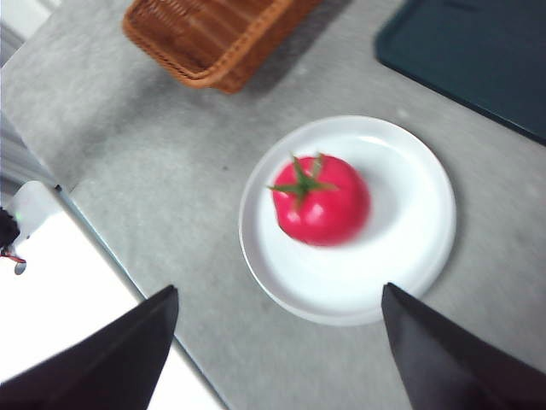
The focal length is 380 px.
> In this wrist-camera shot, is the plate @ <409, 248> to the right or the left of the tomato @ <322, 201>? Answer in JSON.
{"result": "right"}
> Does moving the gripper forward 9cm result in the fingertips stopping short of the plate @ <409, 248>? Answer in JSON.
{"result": true}
